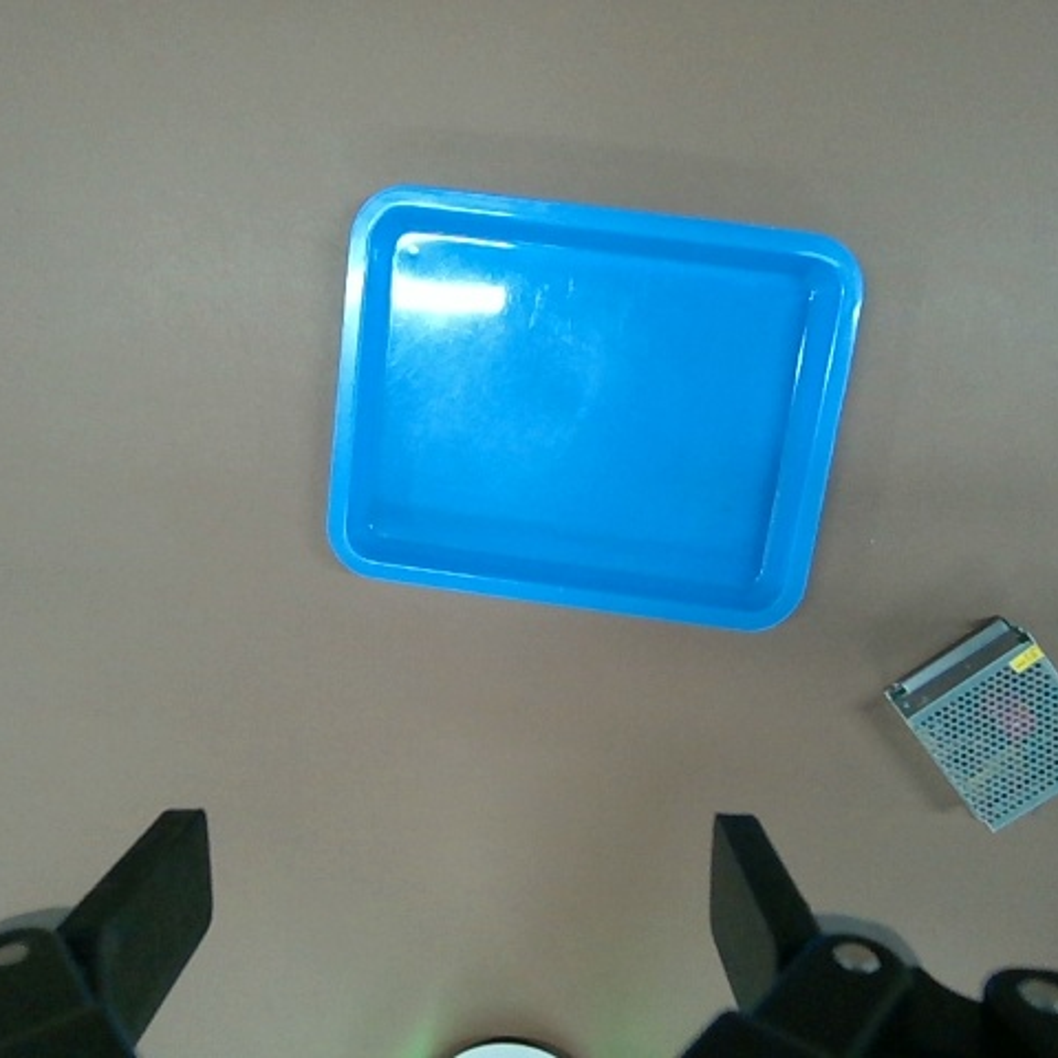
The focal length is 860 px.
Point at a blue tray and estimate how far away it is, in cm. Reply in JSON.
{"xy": [587, 402], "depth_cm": 59.7}
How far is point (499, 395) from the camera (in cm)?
60.0
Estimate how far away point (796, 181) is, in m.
0.559
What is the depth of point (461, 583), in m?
0.601
